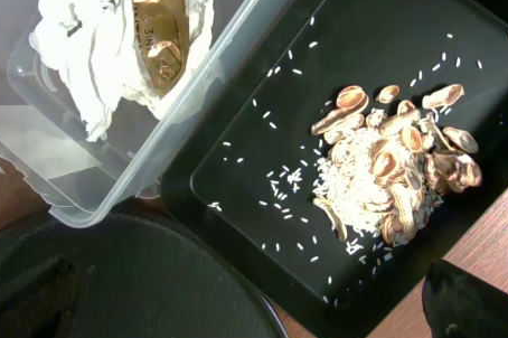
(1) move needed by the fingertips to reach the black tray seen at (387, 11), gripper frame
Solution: The displacement from the fingertips to the black tray seen at (387, 11) in the end-effector frame is 0.103 m to the right, 0.048 m up and 0.216 m forward.
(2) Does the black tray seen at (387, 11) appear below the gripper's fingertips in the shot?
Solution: No.
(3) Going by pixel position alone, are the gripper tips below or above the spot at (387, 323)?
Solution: The gripper tips appear above the spot at (387, 323) in the shot.
